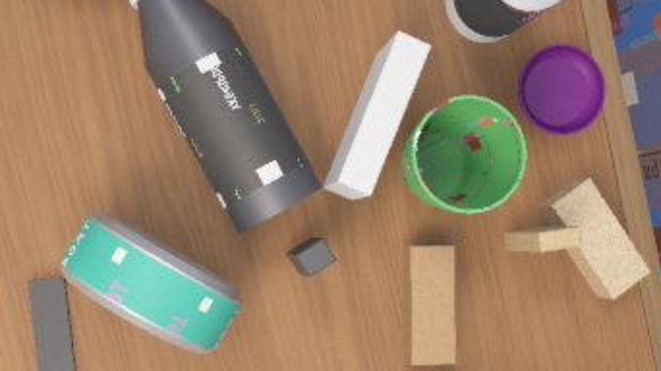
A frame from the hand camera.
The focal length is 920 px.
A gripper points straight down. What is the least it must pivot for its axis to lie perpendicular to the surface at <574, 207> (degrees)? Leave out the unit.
1

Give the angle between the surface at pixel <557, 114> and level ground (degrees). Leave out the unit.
2

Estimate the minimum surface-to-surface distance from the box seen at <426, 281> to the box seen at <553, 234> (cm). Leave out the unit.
3

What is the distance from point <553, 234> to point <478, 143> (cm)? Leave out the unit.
6

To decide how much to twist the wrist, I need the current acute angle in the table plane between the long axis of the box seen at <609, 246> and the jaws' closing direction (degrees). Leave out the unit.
57

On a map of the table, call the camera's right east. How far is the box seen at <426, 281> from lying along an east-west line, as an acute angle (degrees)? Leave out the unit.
89

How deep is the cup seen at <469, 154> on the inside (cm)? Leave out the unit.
7

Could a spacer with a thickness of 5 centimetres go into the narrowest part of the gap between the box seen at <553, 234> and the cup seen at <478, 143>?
No

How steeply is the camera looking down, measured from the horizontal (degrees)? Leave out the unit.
82

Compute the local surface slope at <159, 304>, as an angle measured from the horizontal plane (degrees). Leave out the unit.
11

